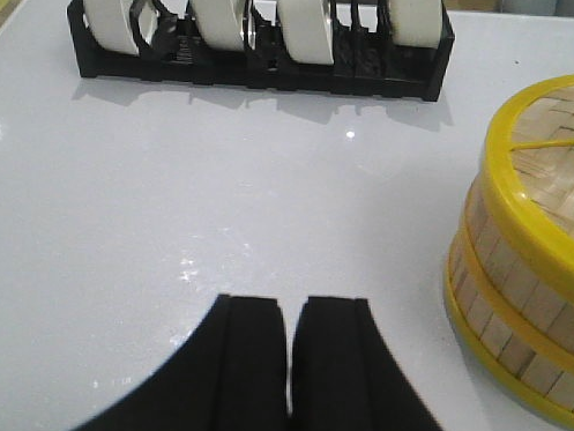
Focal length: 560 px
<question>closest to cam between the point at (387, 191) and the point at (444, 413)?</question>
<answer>The point at (444, 413)</answer>
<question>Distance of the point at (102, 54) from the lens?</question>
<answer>628 millimetres</answer>
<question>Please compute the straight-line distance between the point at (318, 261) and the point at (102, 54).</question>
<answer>352 millimetres</answer>
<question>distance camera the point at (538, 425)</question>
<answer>380 millimetres</answer>
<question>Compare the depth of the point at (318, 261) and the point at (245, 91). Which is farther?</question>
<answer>The point at (245, 91)</answer>
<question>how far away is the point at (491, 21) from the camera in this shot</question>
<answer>792 millimetres</answer>
